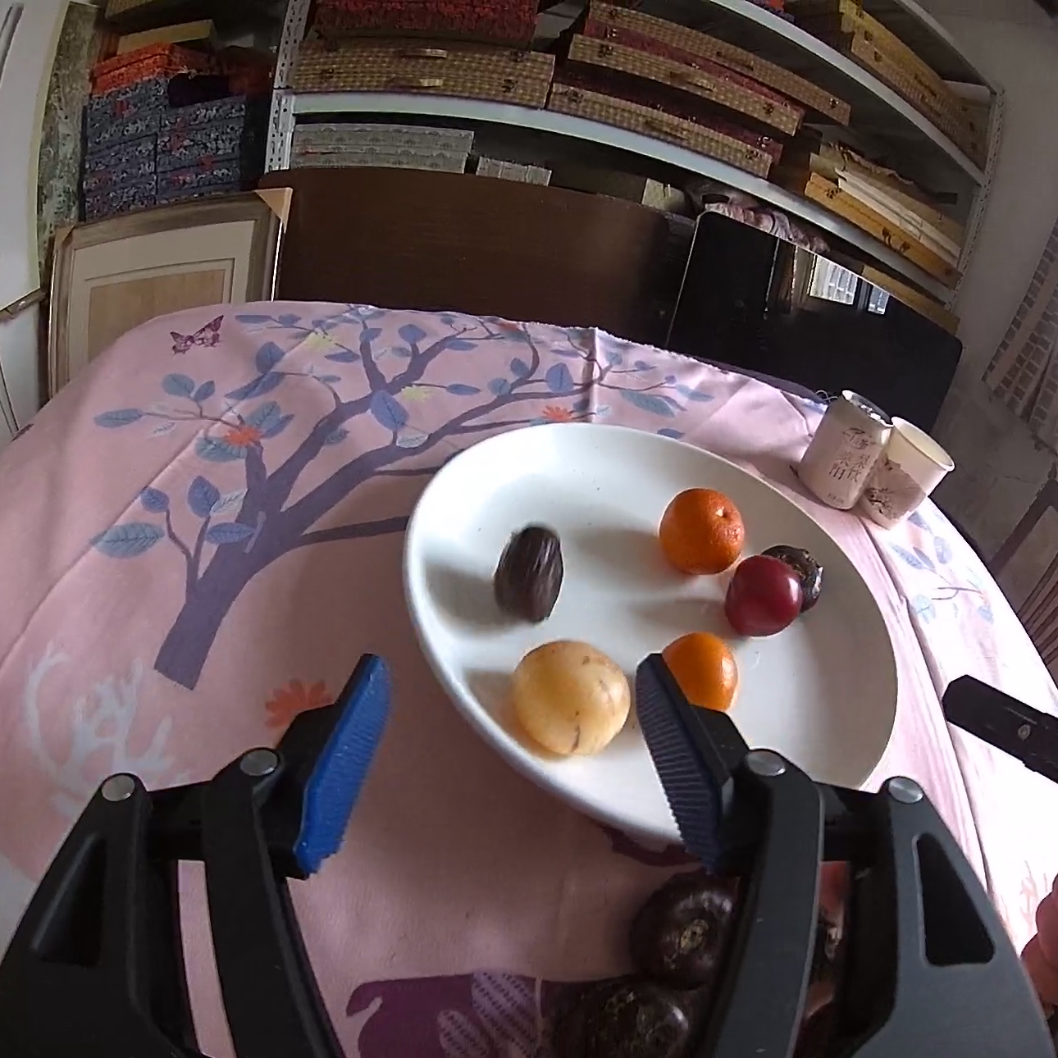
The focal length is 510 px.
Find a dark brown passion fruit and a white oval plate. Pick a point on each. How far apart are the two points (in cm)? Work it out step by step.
Dark brown passion fruit: at (528, 573), depth ~ 20.3 cm
White oval plate: at (600, 468), depth ~ 30.9 cm
Offset across the image ~ 7.6 cm
Depth offset = 30.9 - 20.3 = 10.6 cm
Distance = sqrt(offset across the image**2 + depth offset**2) = sqrt(7.6**2 + 10.6**2) = 13.0 cm
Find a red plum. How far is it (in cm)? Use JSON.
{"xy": [762, 595], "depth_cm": 21.8}
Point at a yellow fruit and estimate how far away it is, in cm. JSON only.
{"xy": [572, 698], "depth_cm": 15.8}
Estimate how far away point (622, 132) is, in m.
0.79
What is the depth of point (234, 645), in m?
0.19
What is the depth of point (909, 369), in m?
1.03
